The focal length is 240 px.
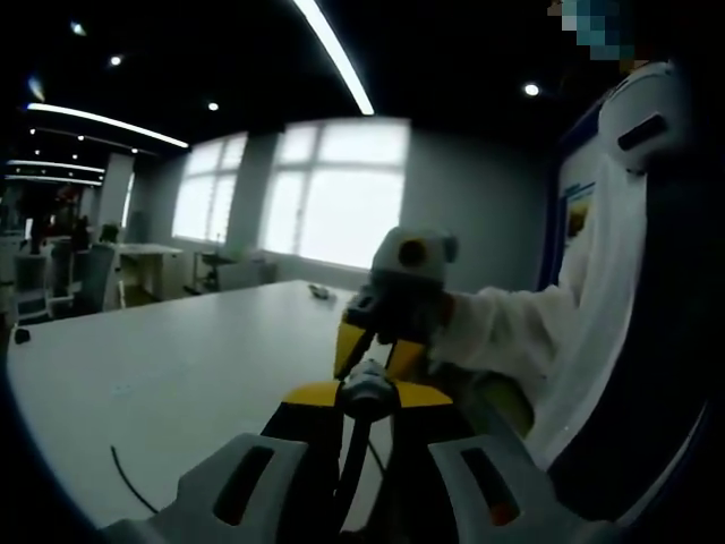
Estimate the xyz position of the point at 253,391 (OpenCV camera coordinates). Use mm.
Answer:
(-289, 300, 511)

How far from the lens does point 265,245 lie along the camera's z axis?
111.03 inches

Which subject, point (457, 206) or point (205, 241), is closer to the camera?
point (457, 206)

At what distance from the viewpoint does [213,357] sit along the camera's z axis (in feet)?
1.98

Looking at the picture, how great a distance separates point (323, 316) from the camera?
1250 mm

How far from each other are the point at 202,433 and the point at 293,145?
307.4 centimetres

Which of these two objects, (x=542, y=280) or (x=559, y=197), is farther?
(x=542, y=280)

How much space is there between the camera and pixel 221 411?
397 mm

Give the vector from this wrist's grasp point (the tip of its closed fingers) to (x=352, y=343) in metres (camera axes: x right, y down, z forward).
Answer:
(-0.013, -0.009, 0.050)

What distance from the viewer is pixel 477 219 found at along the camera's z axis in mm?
2204

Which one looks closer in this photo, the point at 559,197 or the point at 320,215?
the point at 559,197

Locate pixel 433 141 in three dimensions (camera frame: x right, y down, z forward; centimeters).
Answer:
(71.8, -143.1, 222.9)

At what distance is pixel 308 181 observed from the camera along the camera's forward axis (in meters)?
2.62

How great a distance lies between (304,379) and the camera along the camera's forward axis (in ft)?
2.08

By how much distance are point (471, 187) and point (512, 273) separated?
38.70 inches

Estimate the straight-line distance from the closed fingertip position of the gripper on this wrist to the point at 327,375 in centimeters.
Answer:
63.0

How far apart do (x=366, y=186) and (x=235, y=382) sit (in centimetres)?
233.0

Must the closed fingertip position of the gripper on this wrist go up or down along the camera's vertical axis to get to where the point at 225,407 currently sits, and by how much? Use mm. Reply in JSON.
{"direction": "down", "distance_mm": 246}

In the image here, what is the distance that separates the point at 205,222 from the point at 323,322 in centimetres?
312.8

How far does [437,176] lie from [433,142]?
1.333 ft

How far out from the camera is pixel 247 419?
40.4cm

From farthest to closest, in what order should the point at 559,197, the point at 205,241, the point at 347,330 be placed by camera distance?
the point at 205,241
the point at 559,197
the point at 347,330

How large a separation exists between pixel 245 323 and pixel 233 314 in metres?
0.12

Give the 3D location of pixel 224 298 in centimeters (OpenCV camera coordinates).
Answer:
(-80.0, 13.8, 118.4)

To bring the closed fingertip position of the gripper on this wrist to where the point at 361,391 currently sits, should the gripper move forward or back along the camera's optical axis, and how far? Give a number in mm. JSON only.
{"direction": "back", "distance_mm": 28}

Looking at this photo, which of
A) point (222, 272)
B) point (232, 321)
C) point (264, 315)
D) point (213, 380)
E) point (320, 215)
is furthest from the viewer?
point (320, 215)

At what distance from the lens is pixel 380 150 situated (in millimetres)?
2393
